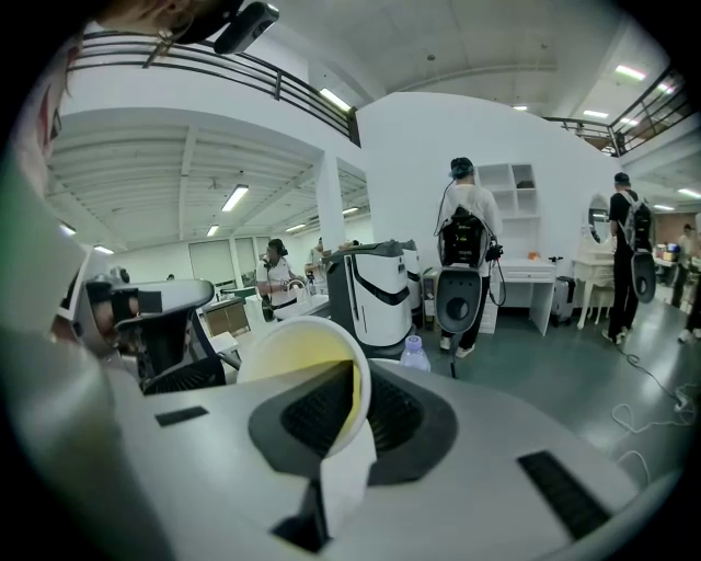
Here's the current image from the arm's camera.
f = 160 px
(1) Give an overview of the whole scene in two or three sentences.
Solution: The scene is a bright, high-ceilinged indoor space with white walls, a dark green-grey floor and railings along an upper level. Several people are spread around the room near white furniture, and a large white and black machine stands near the middle. In the foreground, a grey gripper holds a cup, with a bottle just beyond it.
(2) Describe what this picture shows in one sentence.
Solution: A fisheye view over a grey gripper holding a cup with a yellow interior, in a large white indoor space where several people are working, some wearing backpack-like equipment.
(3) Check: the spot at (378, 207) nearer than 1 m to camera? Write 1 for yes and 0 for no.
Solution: 0
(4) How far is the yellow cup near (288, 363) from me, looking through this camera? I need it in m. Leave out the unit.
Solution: 0.12
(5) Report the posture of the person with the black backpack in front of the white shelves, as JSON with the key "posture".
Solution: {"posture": "standing"}
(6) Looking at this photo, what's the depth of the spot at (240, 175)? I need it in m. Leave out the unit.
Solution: 2.08
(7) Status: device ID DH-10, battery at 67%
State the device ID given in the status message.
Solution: DH-10
